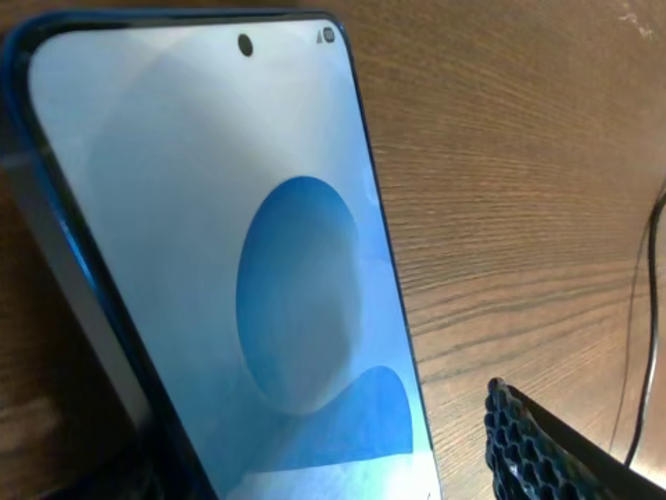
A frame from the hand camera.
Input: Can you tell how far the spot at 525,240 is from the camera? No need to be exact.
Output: 182 millimeters.
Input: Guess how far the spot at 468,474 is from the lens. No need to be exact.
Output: 176 millimeters.
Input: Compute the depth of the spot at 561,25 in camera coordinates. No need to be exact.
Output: 180 millimeters.
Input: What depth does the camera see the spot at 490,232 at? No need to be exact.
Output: 163 millimeters.
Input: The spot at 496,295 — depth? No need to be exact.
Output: 172 millimeters.
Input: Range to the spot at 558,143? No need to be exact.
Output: 191 millimeters.
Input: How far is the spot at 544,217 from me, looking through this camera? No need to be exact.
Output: 191 millimeters.
